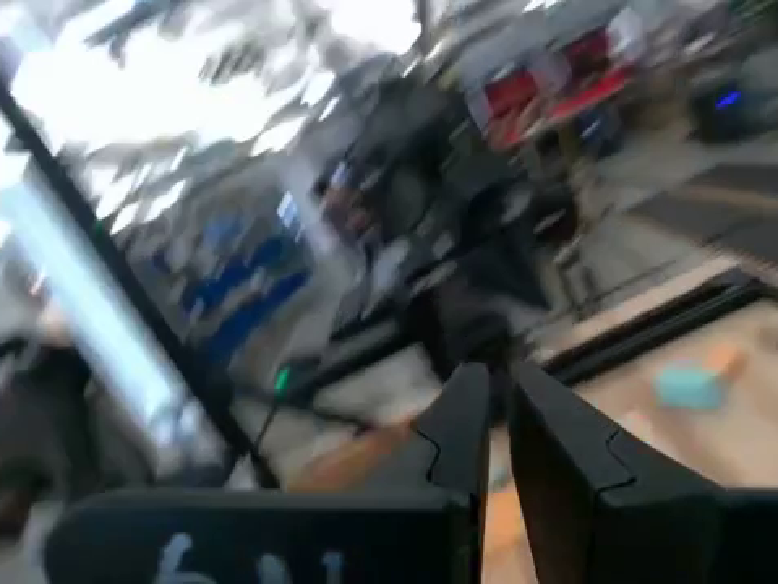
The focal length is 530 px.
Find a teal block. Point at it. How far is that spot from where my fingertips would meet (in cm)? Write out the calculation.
Where the fingertips would meet: at (498, 385), depth ≈ 10.9 cm
Teal block: at (689, 388), depth ≈ 58.5 cm
Forward = object depth - fingertip depth = 58.5 - 10.9 = 47.6 cm
Right of the fingertips ≈ 26.0 cm
Down from the fingertips ≈ 8.5 cm
Straight-line distance = √(forward² + right² + down²) = √(47.6² + 26.0² + 8.5²) = 54.9 cm
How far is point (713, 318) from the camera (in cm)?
70.1
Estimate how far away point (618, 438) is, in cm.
7.1
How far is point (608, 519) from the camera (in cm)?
6.2
